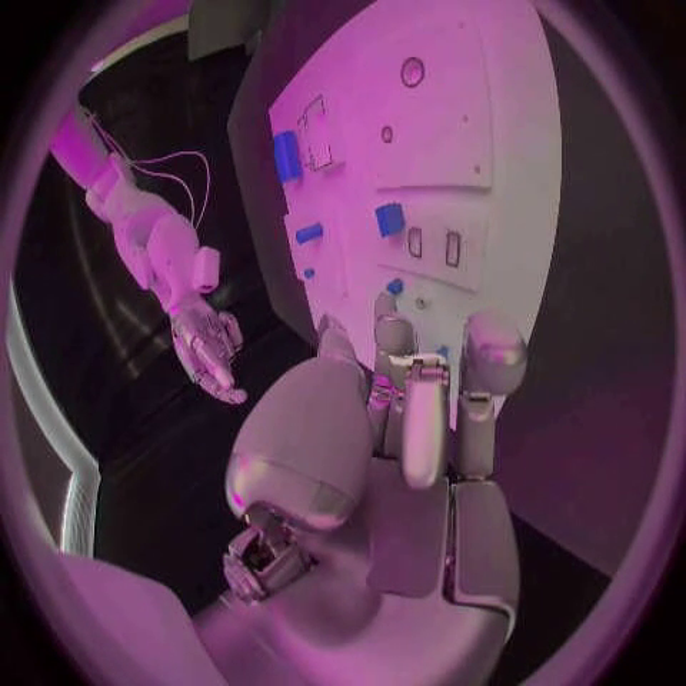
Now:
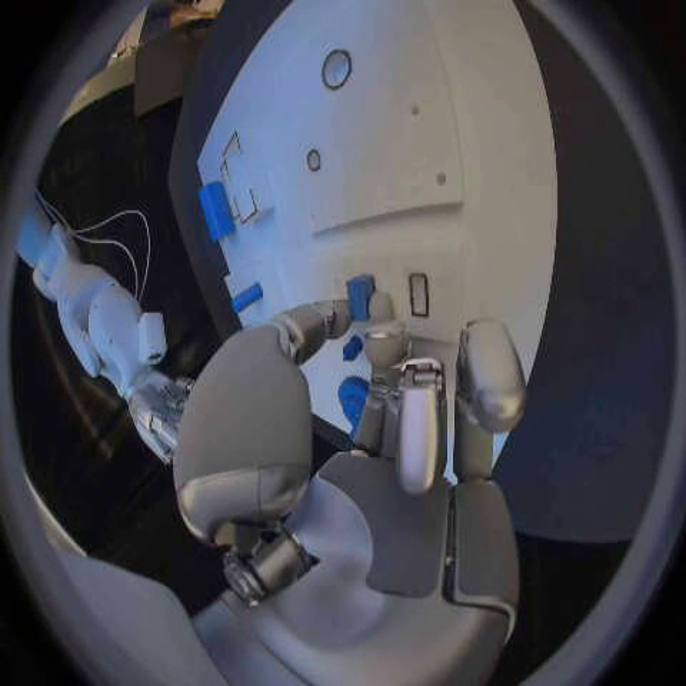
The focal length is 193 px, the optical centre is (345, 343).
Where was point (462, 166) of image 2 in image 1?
[492, 163]
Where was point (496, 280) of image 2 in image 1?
[509, 249]
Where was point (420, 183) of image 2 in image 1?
[462, 169]
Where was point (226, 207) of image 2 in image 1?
[297, 155]
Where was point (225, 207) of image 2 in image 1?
[295, 155]
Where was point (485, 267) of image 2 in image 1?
[502, 238]
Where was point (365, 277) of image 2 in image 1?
[414, 229]
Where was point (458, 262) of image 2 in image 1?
[483, 230]
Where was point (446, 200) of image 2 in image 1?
[479, 184]
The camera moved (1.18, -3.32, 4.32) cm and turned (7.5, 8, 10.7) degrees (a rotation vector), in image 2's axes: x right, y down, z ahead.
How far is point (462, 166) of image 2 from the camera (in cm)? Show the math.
Match in image 1: (492, 163)
Lens distortion: too large to triangulate
Estimated depth ≈ 6.9 cm
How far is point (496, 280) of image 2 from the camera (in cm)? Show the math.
Match in image 1: (509, 249)
Lens distortion: too large to triangulate
Estimated depth ≈ 8.3 cm
